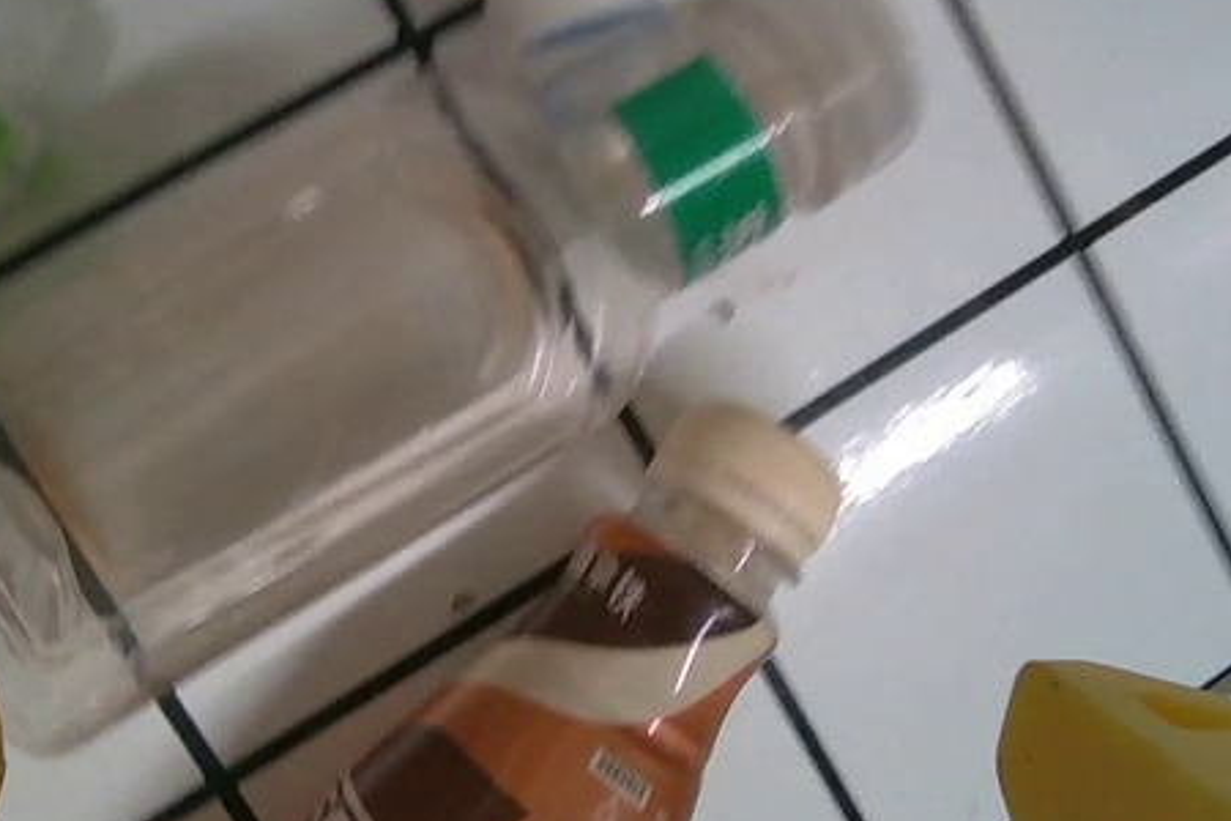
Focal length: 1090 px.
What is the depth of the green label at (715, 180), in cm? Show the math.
Real span ~ 2.9 cm
Opposite edges: (668, 77), (747, 248)
Apparent span = sqrt((747 - 668)**2 + (248 - 77)**2) = 188 px
Distance from the camera = focal length * real span / apparent span = 1090 * 2.9 / 188 = 16.8 cm
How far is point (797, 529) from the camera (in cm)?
18.1
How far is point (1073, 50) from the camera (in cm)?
22.0
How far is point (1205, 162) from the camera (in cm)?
22.6
